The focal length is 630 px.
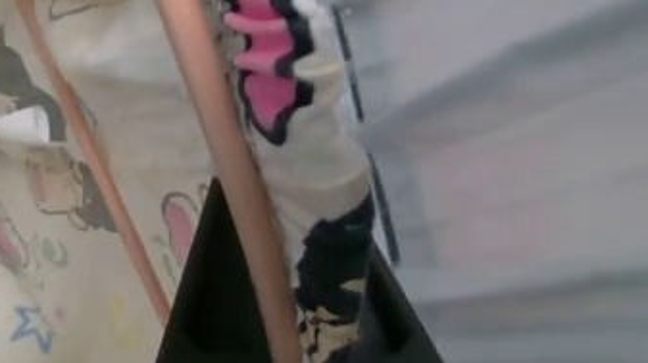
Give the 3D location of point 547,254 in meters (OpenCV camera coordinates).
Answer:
(0.435, 0.146, 1.336)

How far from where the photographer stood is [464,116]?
4.823 ft

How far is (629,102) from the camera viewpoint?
4.036ft

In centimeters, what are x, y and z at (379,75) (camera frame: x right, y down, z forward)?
(13.2, -26.7, 162.4)

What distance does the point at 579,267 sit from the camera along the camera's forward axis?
50.18 inches

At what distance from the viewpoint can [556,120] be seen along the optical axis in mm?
1335

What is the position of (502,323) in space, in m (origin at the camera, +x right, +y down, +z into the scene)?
(0.362, 0.297, 1.379)

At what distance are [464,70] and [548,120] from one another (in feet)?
0.670

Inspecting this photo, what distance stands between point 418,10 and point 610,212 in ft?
2.026

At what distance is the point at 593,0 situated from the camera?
1232 millimetres

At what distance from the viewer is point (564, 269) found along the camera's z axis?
1294 mm

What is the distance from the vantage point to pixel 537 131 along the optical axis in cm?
136.7

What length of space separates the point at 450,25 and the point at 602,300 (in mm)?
654

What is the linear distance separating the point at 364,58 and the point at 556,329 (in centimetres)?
78.1

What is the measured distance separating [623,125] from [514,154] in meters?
0.223

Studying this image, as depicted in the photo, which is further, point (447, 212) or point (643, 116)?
point (447, 212)

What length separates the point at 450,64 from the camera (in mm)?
1460

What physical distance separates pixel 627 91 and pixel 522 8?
0.260m

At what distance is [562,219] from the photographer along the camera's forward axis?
1334 millimetres
